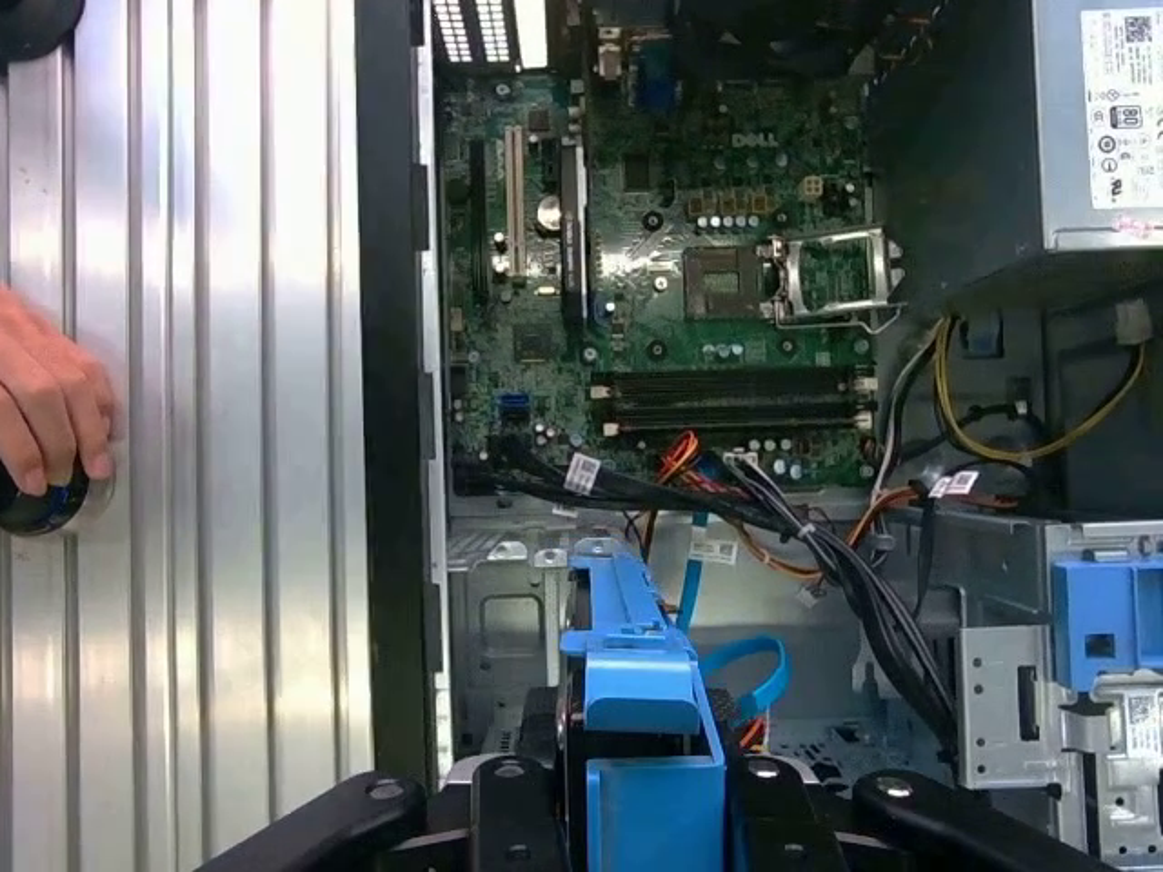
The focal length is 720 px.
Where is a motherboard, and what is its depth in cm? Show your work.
Pixel: (624, 208)
Edges: (653, 40), (660, 451)
Apparent size = √((660 − 653)² + (451 − 40)²) = 411 px
Physical size ≈ 22.2 cm
Depth = focal length × physical size ÷ apparent size = 720 × 22.2 ÷ 411 = 38.9 cm
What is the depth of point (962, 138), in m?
0.329
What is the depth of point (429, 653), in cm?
25.8
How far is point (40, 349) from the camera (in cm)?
38.8
